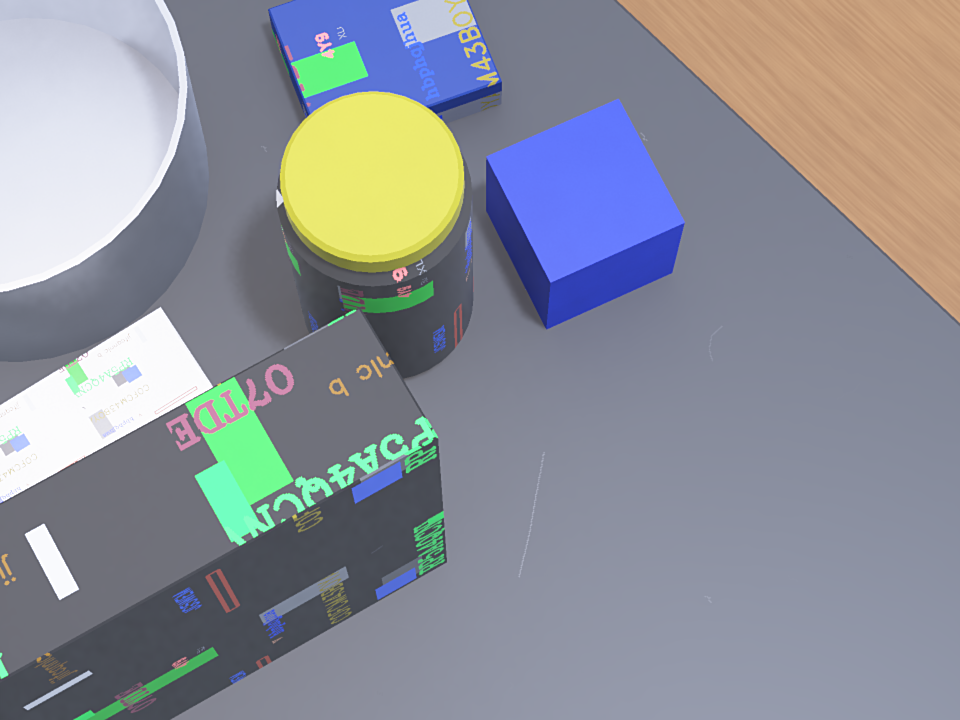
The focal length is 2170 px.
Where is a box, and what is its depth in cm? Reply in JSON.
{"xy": [387, 53], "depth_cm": 95.0}
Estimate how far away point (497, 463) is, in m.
0.92
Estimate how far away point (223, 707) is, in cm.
89.0
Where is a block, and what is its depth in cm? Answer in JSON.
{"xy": [582, 213], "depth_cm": 88.9}
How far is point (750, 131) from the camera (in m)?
0.97
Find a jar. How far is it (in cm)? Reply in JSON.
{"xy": [381, 224], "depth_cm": 79.6}
